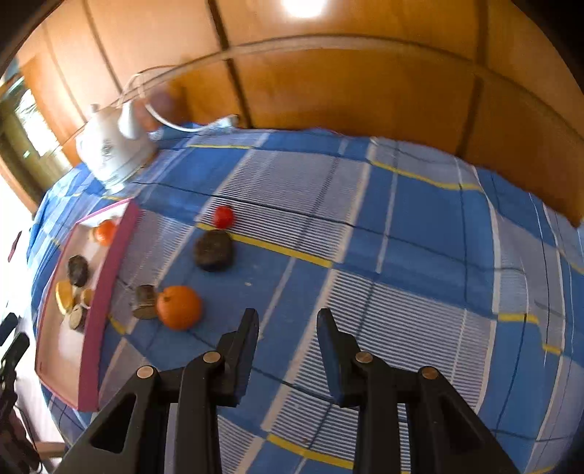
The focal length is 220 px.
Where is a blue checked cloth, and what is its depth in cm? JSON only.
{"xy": [447, 267], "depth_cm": 17.4}
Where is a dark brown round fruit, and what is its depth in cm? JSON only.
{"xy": [214, 247], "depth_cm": 20.4}
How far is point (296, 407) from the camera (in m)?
0.14
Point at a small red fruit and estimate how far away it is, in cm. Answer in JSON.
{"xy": [223, 218], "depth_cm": 22.8}
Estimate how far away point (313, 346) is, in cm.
16.4
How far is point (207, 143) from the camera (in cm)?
35.8
